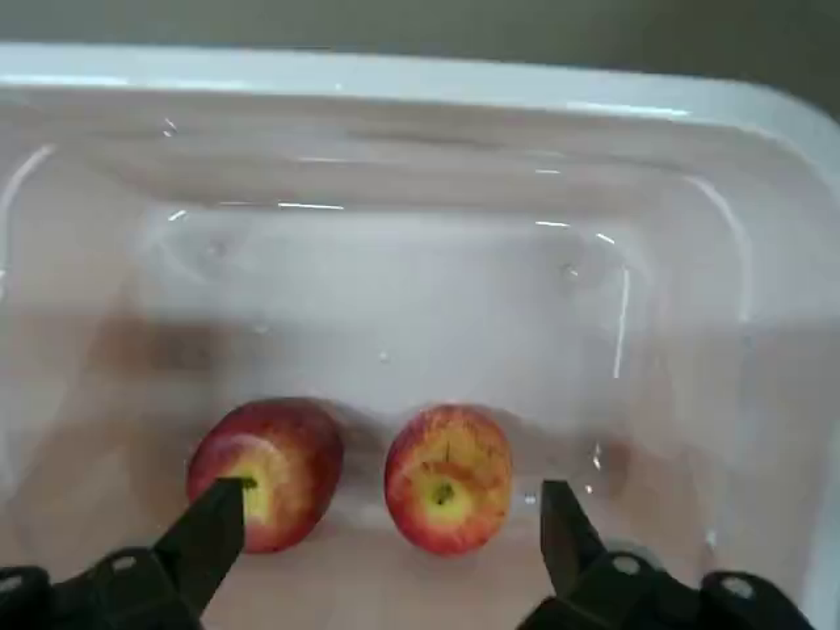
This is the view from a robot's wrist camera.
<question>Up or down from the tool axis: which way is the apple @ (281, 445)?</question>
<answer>down</answer>
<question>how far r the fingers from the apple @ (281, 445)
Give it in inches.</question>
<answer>~4.3 inches</answer>
